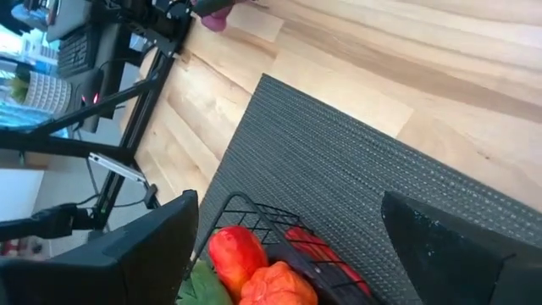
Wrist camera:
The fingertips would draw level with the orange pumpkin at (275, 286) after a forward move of 105 mm.
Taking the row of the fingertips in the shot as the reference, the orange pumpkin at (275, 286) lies below it.
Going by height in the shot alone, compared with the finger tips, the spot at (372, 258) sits lower.
